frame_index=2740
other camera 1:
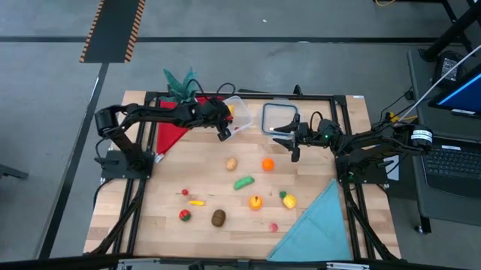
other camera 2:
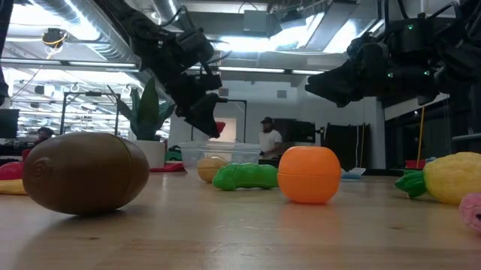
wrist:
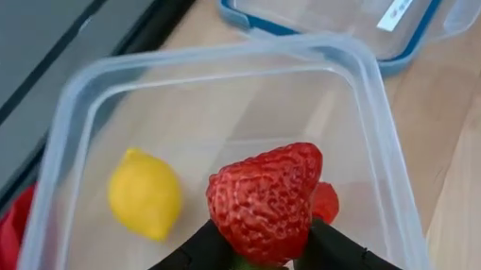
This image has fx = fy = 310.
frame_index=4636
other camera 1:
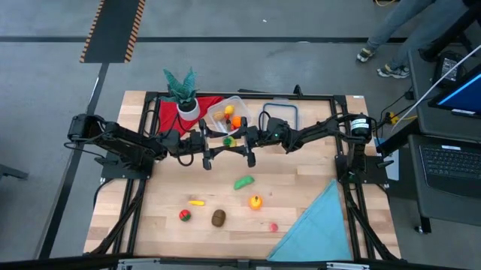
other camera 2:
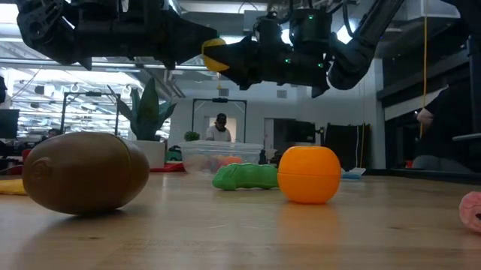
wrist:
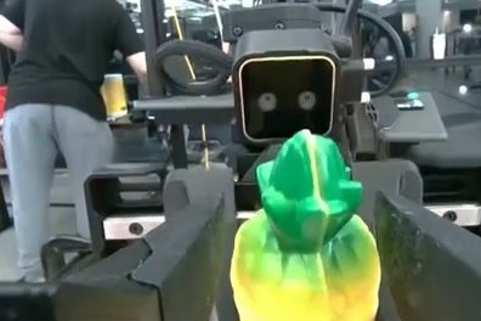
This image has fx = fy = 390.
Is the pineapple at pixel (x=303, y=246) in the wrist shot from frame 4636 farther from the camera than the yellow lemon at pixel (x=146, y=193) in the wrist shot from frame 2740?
No.
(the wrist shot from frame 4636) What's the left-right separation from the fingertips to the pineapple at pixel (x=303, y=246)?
2 mm left.
